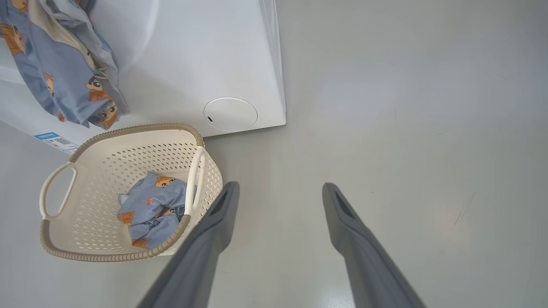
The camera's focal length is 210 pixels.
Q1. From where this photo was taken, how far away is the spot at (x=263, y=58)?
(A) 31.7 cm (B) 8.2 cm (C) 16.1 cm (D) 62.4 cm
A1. (A) 31.7 cm

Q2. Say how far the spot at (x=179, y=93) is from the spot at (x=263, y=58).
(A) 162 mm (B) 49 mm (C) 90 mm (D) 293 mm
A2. (A) 162 mm

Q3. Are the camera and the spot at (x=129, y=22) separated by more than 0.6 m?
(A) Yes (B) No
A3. (B) No

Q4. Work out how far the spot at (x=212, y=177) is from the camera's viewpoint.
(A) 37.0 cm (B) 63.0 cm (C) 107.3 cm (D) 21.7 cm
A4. (A) 37.0 cm

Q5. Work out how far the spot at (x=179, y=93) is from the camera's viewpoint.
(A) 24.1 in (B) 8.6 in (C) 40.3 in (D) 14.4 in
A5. (D) 14.4 in

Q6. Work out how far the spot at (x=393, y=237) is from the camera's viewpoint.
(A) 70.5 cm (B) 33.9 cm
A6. (B) 33.9 cm

